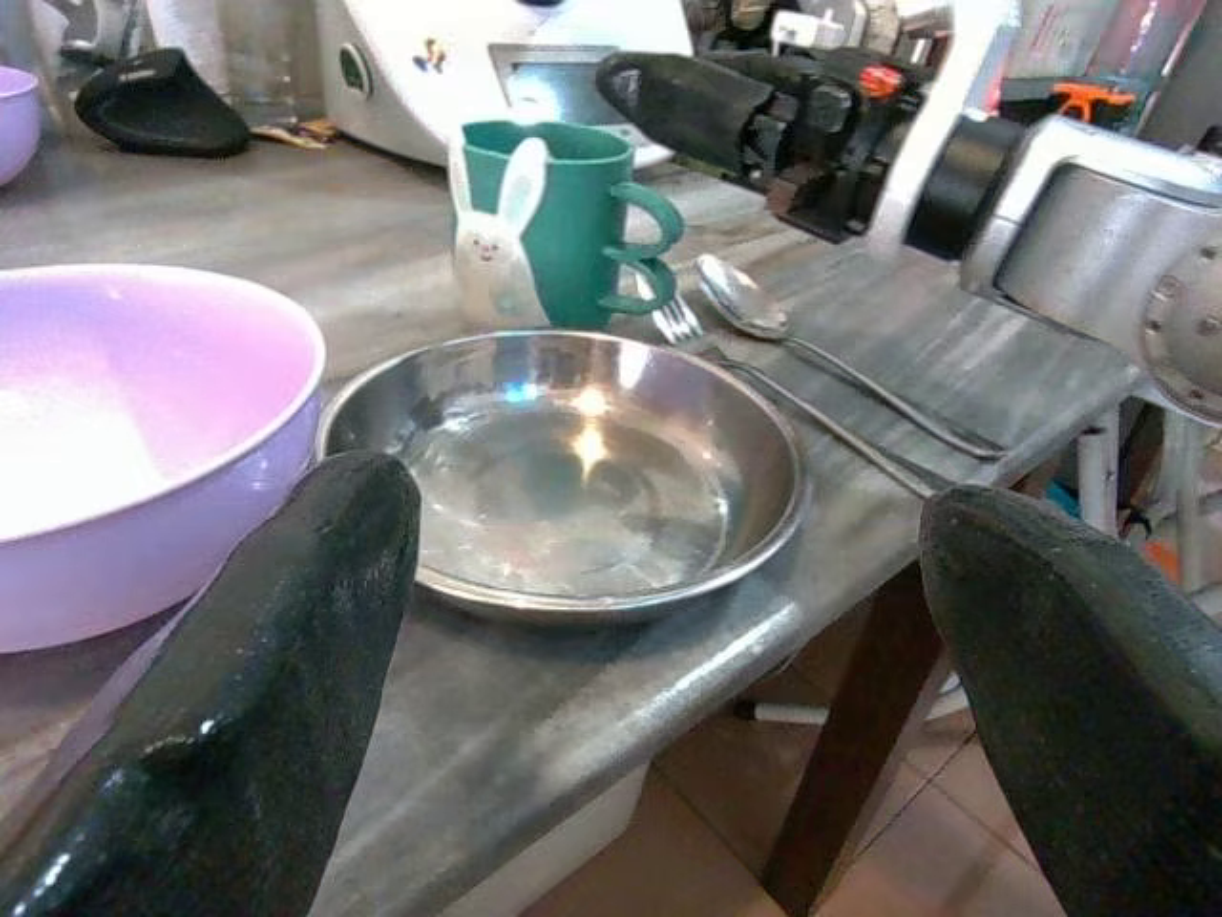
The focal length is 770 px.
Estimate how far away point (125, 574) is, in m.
0.17
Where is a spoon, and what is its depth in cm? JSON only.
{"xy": [749, 310], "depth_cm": 39.8}
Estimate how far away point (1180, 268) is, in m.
0.21
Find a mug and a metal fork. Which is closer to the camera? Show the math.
Mug: at (541, 191), depth ≈ 29.7 cm
Metal fork: at (680, 325), depth ≈ 38.3 cm
Depths: 29.7 < 38.3
Closer to the camera: mug
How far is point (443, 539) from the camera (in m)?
0.24
